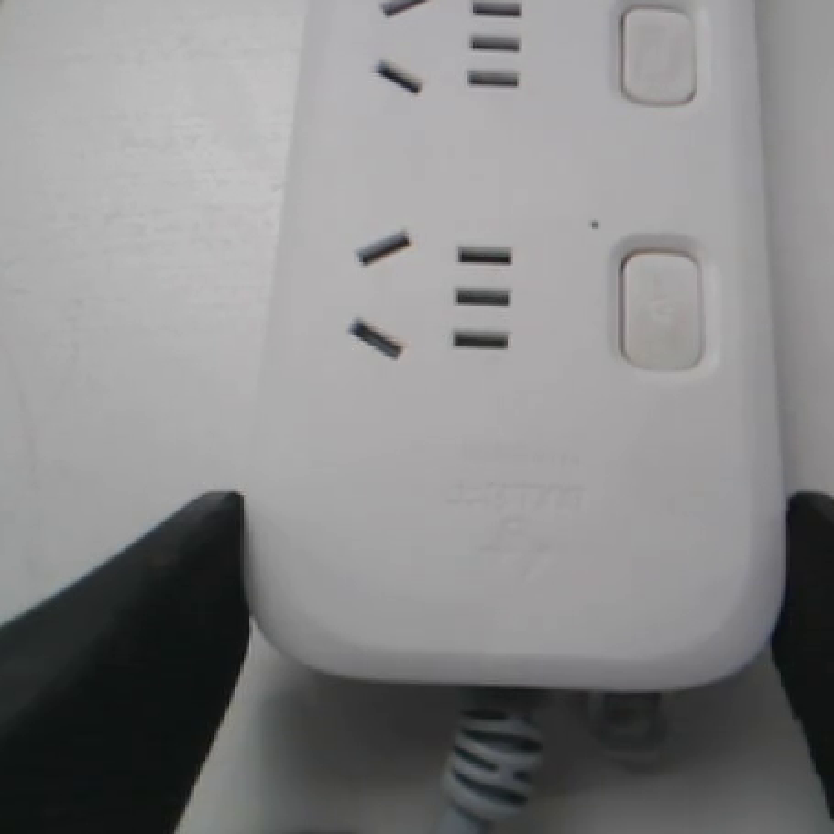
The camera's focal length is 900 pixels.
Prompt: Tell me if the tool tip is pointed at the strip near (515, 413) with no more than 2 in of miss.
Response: Yes

